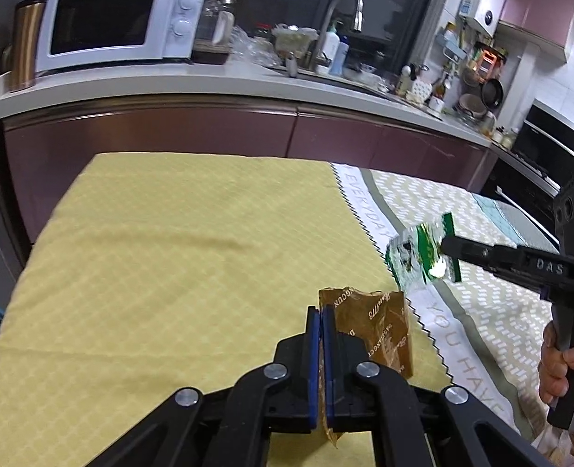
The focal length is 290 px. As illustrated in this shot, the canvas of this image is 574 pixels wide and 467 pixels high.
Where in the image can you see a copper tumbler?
(28, 41)

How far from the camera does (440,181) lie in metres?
1.30

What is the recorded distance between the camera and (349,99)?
72.2 cm

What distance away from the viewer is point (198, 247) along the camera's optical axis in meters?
0.24

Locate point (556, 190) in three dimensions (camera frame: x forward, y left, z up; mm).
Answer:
(1049, -1487, 260)

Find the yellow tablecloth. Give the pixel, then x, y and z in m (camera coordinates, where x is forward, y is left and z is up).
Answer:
(166, 275), at (0.210, 0.096, -0.032)

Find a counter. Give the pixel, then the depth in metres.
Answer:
(222, 86), 0.540 metres

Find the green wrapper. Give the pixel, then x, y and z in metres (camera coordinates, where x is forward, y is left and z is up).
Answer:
(419, 256), at (0.200, -0.100, -0.017)

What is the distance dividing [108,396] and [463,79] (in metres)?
2.42

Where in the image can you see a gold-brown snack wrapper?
(373,329)

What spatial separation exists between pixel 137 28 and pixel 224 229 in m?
0.63

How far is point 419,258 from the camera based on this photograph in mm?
201

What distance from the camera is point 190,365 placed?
15.9 centimetres

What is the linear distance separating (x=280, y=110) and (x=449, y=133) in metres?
0.85

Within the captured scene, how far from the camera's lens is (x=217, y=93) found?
1.810 ft

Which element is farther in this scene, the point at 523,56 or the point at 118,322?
the point at 523,56

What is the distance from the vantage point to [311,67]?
3.633 feet

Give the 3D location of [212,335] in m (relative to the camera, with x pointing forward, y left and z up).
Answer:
(0.181, 0.052, -0.068)

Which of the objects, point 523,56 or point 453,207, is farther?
point 523,56

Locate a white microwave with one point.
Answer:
(120, 21)

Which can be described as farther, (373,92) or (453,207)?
(373,92)

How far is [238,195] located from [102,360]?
22.8 centimetres

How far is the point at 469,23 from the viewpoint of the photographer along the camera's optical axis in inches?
49.58
